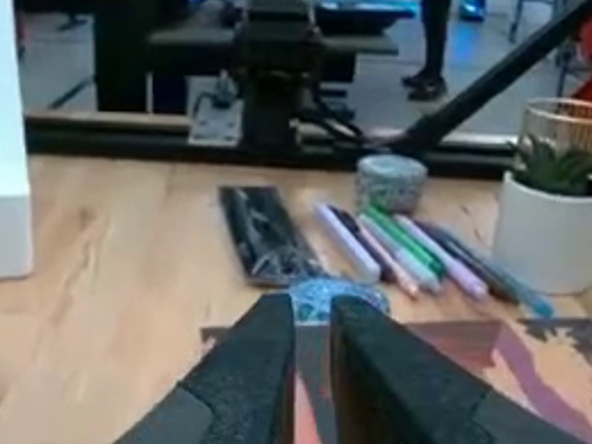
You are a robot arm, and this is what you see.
(1) I'd like the distance from the camera to pixel (533, 340). Report lengths in m.
Solution: Roughly 0.383 meters
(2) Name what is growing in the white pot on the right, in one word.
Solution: Plant
(3) Tell me the distance between pixel (561, 201) and pixel (533, 340). Report lengths in m.
Solution: Roughly 0.170 meters
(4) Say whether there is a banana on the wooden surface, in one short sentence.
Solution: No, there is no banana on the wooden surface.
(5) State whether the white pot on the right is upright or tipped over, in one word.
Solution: Upright
